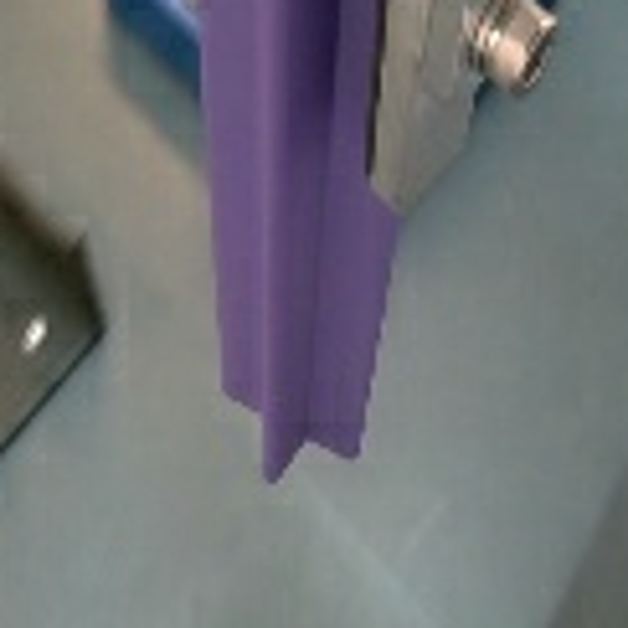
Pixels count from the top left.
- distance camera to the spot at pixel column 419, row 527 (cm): 42.3
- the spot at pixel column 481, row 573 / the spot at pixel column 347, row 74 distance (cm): 31.8
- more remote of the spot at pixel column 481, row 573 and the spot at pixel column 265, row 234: spot at pixel column 481, row 573
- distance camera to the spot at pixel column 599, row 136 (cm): 52.0
